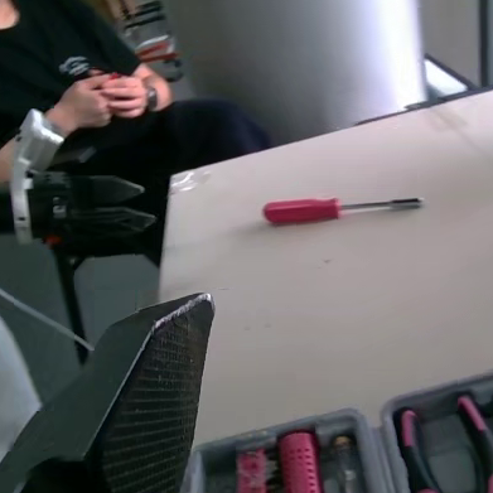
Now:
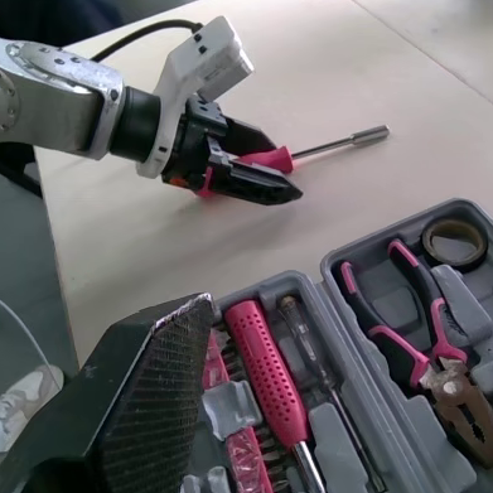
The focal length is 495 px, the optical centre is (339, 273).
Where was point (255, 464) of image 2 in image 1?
out of view
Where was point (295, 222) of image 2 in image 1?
[370, 356]
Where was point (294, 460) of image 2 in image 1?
out of view
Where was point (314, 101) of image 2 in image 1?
[414, 236]
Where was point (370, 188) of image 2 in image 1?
[451, 333]
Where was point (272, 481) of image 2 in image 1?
out of view
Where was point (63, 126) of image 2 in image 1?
moved
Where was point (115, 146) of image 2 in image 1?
moved
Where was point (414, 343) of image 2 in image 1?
out of view
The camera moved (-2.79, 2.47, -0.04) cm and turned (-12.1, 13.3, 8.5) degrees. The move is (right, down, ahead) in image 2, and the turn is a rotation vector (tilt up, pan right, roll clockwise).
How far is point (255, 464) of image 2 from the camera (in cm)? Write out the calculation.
Match in image 1: out of view, so can't triangulate
Depth by eye ≈ 26.0 cm
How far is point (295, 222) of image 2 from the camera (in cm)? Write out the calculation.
Match in image 1: (370, 356)
Lens distortion: small
With the camera's turn undone = (370, 356) rotated by (12.1, -13.3, -8.5) degrees = (259, 254)
Parallax in x = 259 - 295 = -36 px
Pixels from centre = 259 - 339 = -80 px
Depth = (focal length · move right - pixels from centre · move ahead) / parallax = (495 · (-2.79) - (-80) · (-0.04)) / (-36) = (-1381.05 - 3.2) / (-36) = -1384.25 / (-36) = 38.5 cm
